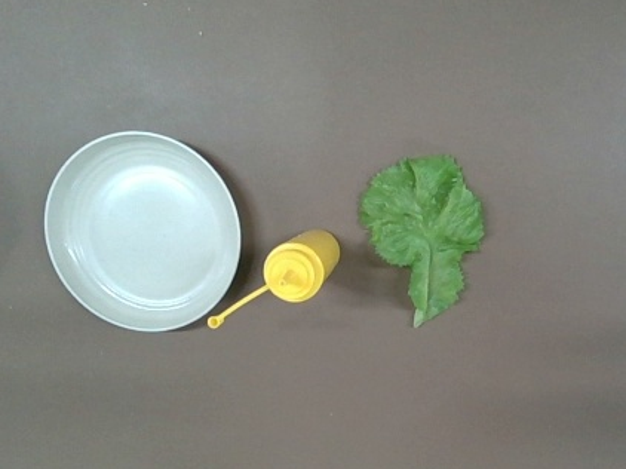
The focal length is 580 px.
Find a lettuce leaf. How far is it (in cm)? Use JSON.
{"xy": [419, 214], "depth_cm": 56.4}
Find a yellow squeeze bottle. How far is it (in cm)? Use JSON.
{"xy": [300, 263], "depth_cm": 43.6}
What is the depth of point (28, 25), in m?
0.55
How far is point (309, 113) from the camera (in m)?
0.56
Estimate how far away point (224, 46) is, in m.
0.55
